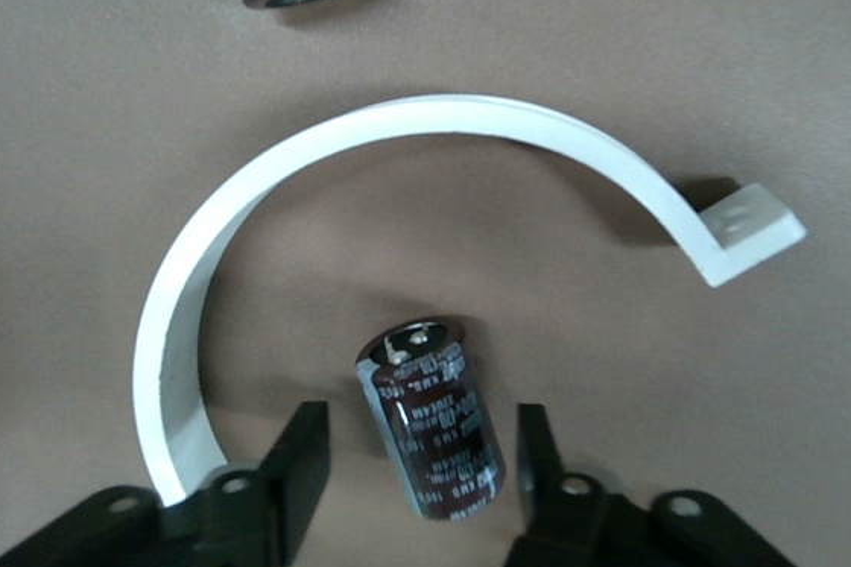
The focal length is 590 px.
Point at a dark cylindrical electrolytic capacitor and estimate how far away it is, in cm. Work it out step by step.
Position in the image: (414, 370)
Edges: (401, 326), (464, 515)
Size in the image = √((464 - 401)² + (515 - 326)²) = 199 px
True size ≈ 5.2 cm
Depth = focal length · true size / size in the image = 590 · 5.2 / 199 = 15.4 cm
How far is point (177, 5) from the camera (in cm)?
14.3
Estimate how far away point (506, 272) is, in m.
0.165
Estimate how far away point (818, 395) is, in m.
0.178
